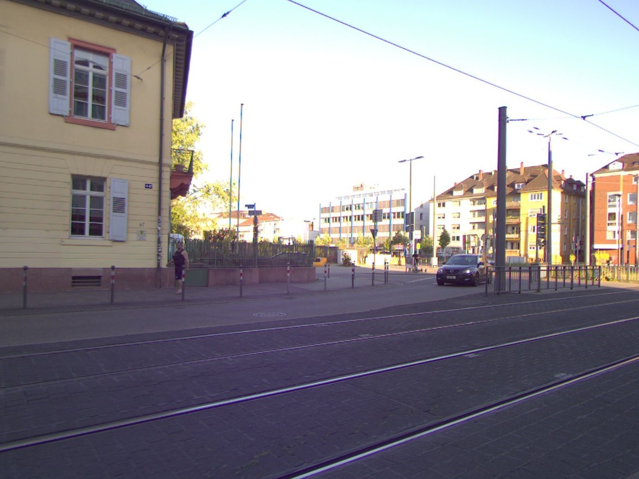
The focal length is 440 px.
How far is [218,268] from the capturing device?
16.8 meters

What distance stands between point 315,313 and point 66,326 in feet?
16.2

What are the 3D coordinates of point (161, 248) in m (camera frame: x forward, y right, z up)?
(15.45, -5.71, -0.31)

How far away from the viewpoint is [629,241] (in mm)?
84252

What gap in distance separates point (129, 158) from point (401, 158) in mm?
25894

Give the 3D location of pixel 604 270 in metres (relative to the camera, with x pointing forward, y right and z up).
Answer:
(27.14, 16.61, -1.78)

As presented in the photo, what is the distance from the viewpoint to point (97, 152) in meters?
14.1

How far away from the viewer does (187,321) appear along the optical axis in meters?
8.64

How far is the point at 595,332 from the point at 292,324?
5.48 m

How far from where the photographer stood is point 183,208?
56296mm

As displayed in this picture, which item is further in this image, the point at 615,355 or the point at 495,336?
the point at 495,336

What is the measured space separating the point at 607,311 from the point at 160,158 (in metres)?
14.0

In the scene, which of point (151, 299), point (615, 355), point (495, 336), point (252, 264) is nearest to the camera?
point (615, 355)

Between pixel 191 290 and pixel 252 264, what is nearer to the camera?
pixel 191 290

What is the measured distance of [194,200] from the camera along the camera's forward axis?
58920 mm

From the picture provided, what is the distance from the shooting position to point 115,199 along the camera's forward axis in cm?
1447

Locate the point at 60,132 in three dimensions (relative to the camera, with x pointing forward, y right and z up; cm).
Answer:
(1354, -827, 330)

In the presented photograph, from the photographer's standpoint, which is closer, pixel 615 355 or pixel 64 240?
pixel 615 355

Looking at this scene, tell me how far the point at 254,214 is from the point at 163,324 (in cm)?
1766

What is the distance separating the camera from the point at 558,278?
18.6 m

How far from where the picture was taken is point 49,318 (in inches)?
334

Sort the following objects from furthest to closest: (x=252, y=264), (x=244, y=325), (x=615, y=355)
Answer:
(x=252, y=264) > (x=244, y=325) > (x=615, y=355)

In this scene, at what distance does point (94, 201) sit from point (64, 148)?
14.1 ft
